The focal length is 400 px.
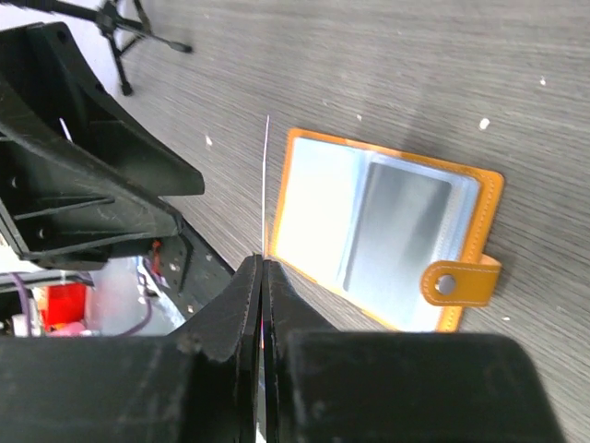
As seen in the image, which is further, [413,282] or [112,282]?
[112,282]

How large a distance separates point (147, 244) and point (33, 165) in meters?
0.322

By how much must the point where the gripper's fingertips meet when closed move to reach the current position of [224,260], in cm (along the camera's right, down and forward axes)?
(-6.0, 2.3, 25.7)

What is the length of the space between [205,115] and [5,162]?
24.8cm

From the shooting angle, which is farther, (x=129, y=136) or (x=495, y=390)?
(x=129, y=136)

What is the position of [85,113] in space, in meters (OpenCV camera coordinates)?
(-0.115, -0.059, 0.209)

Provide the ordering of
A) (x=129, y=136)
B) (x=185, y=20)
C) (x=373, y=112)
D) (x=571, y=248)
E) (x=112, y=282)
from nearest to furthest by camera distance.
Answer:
(x=571, y=248) → (x=129, y=136) → (x=373, y=112) → (x=185, y=20) → (x=112, y=282)

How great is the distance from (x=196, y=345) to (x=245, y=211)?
1.078 feet

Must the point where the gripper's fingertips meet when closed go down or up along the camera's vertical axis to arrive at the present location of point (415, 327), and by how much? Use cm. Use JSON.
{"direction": "down", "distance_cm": 4.3}

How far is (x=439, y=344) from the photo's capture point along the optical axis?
0.034 meters

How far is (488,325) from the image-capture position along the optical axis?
0.208 m

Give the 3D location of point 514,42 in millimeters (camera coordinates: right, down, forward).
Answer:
(103, -84, 193)

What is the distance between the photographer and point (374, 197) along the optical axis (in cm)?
24.3

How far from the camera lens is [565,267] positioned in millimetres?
182

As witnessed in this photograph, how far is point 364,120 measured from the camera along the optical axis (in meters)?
0.260

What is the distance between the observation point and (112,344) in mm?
32

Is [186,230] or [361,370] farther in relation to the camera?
[186,230]

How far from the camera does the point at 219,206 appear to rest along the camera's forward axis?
0.399 meters

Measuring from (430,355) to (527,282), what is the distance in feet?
0.618

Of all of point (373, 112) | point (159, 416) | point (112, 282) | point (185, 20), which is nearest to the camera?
point (159, 416)

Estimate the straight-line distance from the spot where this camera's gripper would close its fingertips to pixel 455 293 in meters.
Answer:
0.095

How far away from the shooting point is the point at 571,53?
0.177m

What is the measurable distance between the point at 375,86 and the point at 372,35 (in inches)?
1.24

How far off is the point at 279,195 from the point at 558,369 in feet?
0.697

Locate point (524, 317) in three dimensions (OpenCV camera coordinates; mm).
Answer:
(108, 45, 195)

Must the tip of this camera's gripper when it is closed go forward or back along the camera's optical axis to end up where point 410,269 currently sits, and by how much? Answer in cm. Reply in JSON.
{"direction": "forward", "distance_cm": 7.9}

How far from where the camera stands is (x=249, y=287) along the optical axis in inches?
4.34
